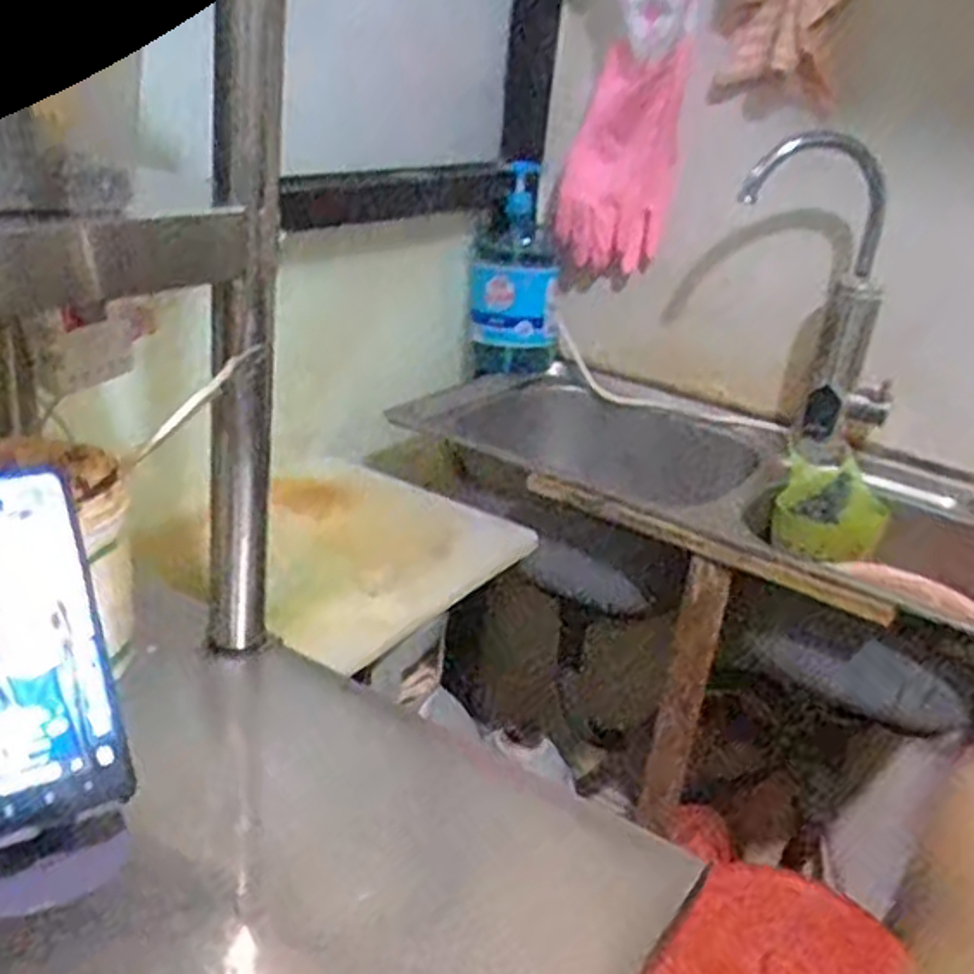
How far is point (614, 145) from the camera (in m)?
1.22
